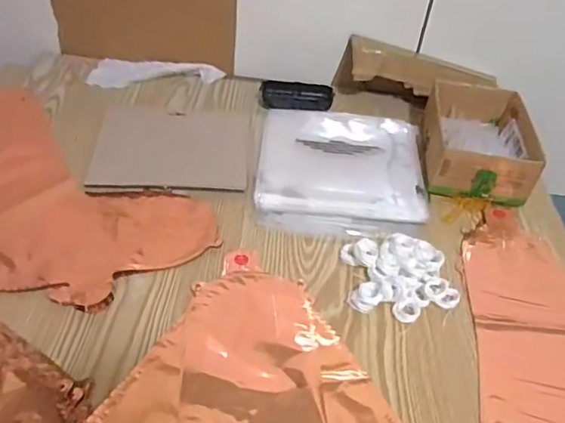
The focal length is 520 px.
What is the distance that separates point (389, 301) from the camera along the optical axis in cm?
53.2

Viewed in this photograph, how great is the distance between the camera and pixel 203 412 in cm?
44.1

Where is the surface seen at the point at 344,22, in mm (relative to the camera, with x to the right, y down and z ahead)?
(100, -303, 834)

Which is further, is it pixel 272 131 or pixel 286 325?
pixel 272 131

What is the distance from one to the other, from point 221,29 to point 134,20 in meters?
0.145

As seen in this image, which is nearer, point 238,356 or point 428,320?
point 238,356

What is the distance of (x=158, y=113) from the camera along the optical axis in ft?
2.503

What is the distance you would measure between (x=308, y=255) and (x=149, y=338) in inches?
7.59

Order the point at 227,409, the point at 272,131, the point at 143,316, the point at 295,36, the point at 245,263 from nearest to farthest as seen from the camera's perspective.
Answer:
1. the point at 227,409
2. the point at 143,316
3. the point at 245,263
4. the point at 272,131
5. the point at 295,36

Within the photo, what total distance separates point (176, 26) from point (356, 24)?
0.303m

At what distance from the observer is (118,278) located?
535 millimetres

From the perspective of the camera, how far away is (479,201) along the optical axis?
0.678 m

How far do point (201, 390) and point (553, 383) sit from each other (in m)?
0.323

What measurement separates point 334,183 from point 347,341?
0.739 ft

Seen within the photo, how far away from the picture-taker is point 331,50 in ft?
2.833

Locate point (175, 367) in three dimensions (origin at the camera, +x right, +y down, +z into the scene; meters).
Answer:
(-0.096, 0.140, 0.467)

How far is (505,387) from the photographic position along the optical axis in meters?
0.479

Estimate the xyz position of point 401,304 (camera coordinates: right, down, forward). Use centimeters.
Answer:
(12.2, 9.5, 53.3)

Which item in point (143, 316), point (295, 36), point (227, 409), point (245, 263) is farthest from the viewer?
point (295, 36)

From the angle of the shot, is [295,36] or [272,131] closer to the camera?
[272,131]

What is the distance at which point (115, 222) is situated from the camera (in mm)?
587

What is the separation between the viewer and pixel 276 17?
32.43 inches

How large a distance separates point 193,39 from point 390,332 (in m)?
0.620
